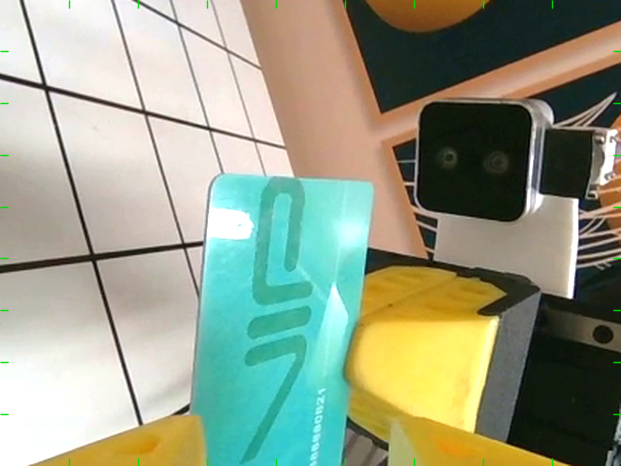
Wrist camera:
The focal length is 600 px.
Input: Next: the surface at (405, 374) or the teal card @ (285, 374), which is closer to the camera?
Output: the teal card @ (285, 374)
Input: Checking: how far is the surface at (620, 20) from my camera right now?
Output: 64.5 cm
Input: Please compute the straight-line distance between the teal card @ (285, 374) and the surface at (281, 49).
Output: 67.9 cm
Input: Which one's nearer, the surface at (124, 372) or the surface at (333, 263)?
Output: the surface at (333, 263)
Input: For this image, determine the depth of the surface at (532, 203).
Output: 20.9 cm
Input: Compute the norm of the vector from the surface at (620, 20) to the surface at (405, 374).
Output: 64.2 cm
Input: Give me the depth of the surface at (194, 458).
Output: 8.6 cm
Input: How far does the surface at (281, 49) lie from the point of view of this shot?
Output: 75.0 cm
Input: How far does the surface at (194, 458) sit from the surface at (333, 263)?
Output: 5.6 cm
